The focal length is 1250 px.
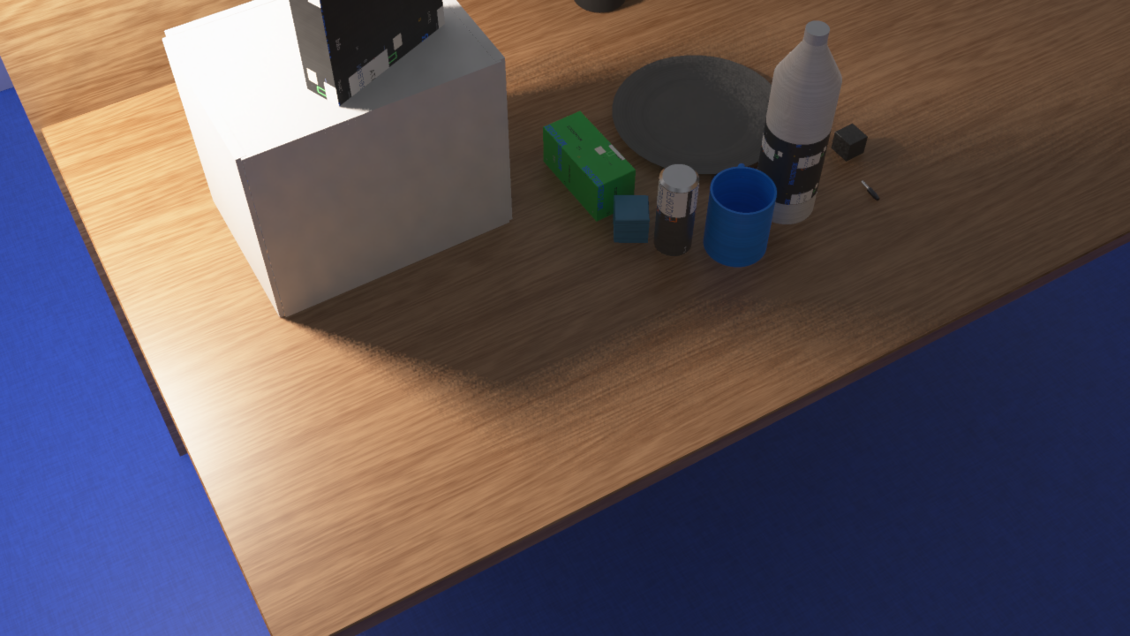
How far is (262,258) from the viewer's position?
1.574m

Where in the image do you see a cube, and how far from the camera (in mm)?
(631, 218), 1713 mm

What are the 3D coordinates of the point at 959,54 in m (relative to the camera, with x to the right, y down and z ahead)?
(0.630, -0.421, 2.000)

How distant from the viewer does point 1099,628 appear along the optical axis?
2.376m

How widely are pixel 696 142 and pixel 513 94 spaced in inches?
11.72

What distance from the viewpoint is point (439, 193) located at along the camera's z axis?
1.653 meters

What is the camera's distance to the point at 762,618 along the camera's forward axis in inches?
93.97

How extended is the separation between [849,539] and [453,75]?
1.402 meters

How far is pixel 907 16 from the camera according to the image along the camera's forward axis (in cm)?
205.9

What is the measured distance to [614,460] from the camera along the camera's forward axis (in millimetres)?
1529

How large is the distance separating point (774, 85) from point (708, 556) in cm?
114.9

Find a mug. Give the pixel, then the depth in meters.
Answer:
(738, 229), 1.662 meters

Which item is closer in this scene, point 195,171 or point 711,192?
point 711,192

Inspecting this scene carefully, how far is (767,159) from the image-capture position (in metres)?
1.701

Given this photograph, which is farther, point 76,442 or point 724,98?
point 76,442

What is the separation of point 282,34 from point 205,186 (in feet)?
1.103

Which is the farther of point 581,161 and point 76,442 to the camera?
point 76,442

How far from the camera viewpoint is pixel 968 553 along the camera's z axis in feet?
8.116

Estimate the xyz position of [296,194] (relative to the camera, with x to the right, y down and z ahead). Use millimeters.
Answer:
(-326, -150, 1520)
